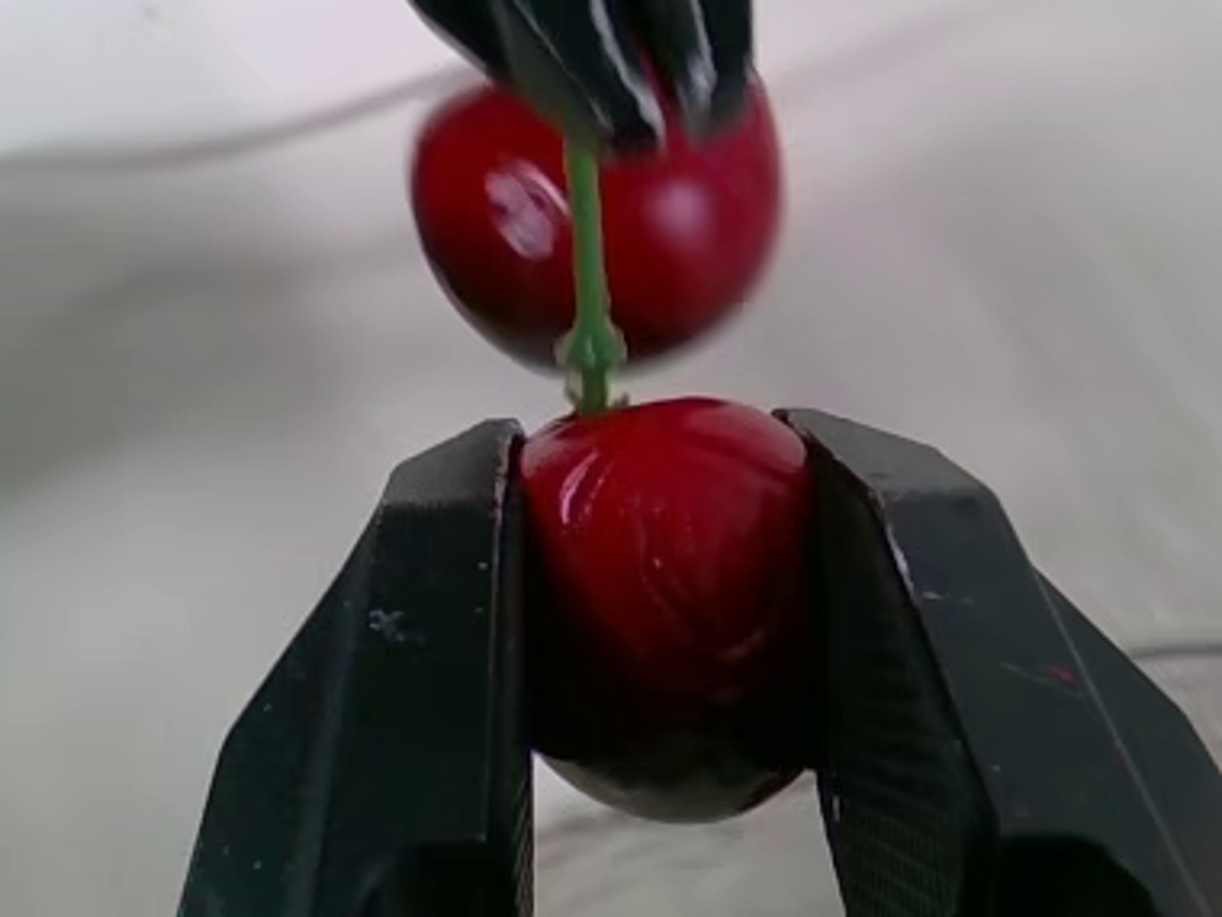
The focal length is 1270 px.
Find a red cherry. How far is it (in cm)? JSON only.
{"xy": [670, 506], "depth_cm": 8.1}
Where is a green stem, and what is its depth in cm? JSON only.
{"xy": [590, 352], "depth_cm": 9.1}
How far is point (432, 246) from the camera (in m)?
0.101
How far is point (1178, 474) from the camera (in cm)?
23.5
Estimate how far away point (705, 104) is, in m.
0.079
